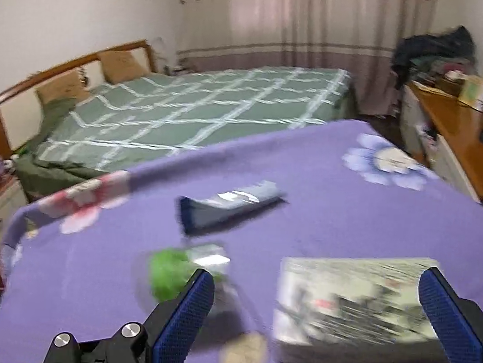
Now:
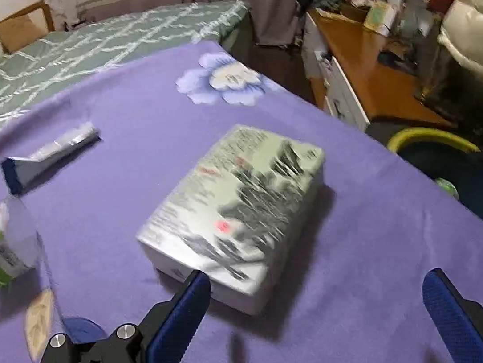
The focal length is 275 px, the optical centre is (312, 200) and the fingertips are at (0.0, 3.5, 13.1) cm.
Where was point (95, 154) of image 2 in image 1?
[282, 215]
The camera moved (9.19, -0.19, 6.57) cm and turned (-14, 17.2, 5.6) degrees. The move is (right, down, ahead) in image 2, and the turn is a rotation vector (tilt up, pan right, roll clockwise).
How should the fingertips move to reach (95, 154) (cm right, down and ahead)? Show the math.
Same point in image 1: (282, 215)
Lens distortion: too large to triangulate
Depth by eye ≈ 19.7 cm
Right of the camera ≈ -20.7 cm
Down from the camera ≈ -4.3 cm
Offset = (right, down, depth) - fingertips = (-20.7, -4.3, 19.7) - (0.0, 3.5, 13.1) = (-20.7, -7.8, 6.6) cm
Between the fingers? no
